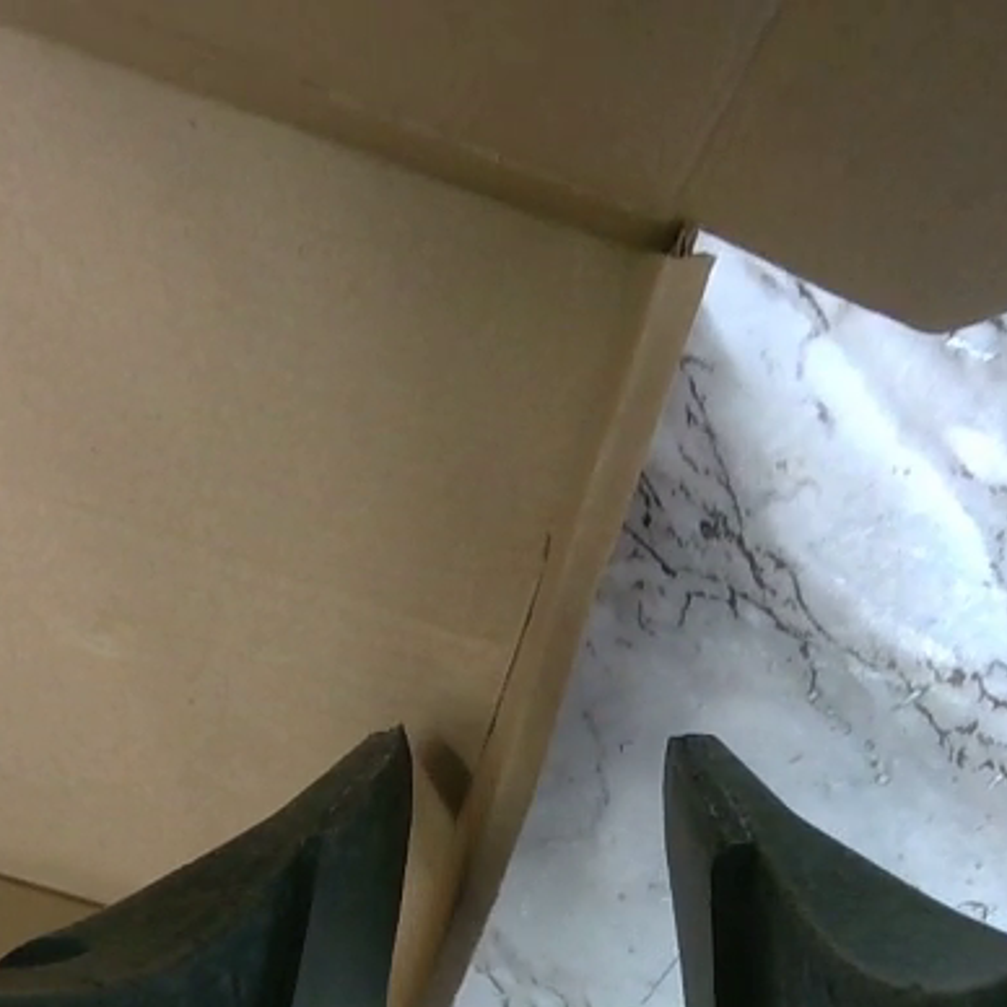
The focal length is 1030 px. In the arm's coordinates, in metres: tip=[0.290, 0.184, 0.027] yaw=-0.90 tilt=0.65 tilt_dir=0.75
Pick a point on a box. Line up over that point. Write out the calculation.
Box: pixel (219, 349)
Spot straight below the gripper: (540, 736)
Error right in the picture ≈ -0.046 m
Error up in the picture ≈ 0.057 m
Picture right, in the arm's axes = (cos(yaw), sin(yaw)) = (cos(-0.90), sin(-0.90)) = (0.622, -0.783)
Picture up, in the arm's axes = (-sin(yaw), cos(yaw)) = (0.783, 0.622)
Move = error right × picture right + error up × picture up = -0.046 × (0.622, -0.783) + 0.057 × (0.783, 0.622) = (0.016, 0.071) m
Target = tip + move = (0.290, 0.184) + (0.016, 0.071) = (0.306, 0.255) m
Distance to move = √(0.016² + 0.071²) = 0.073 m
Already lined up (within 0.02 m)? 0.073 ≥ 0.02, so no
